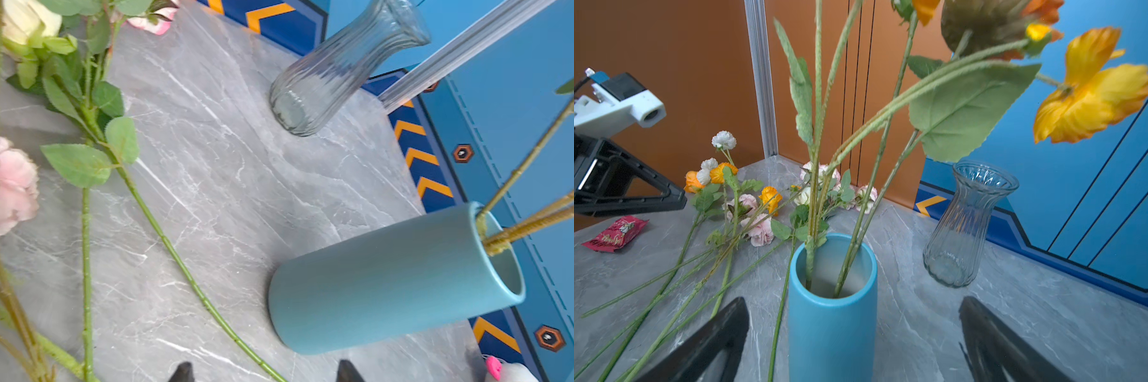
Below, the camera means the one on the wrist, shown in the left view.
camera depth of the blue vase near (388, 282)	25 centimeters
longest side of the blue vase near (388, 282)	22 centimeters
